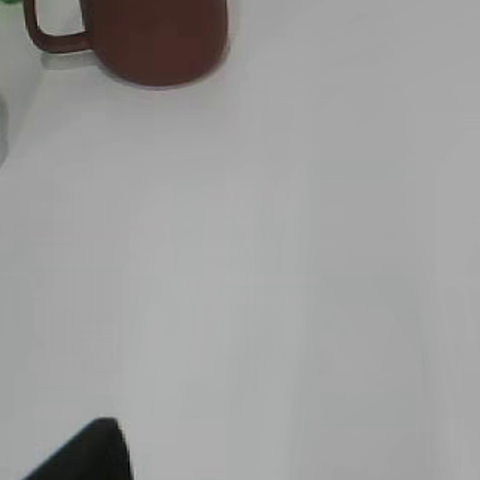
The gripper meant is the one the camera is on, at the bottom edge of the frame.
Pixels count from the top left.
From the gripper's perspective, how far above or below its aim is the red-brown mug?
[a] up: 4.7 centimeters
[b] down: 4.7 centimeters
[a]

